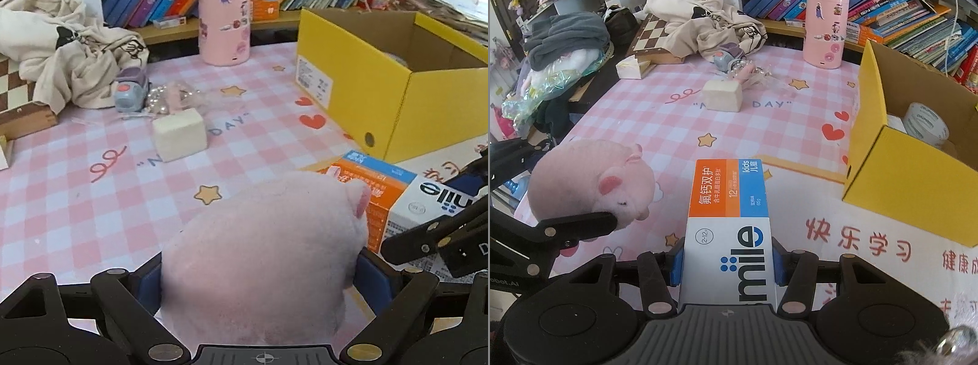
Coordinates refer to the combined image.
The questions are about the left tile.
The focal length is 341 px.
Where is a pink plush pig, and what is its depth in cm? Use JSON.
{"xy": [265, 248], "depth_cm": 10.9}
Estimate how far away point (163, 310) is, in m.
0.116
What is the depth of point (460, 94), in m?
0.338
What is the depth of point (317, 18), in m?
0.401
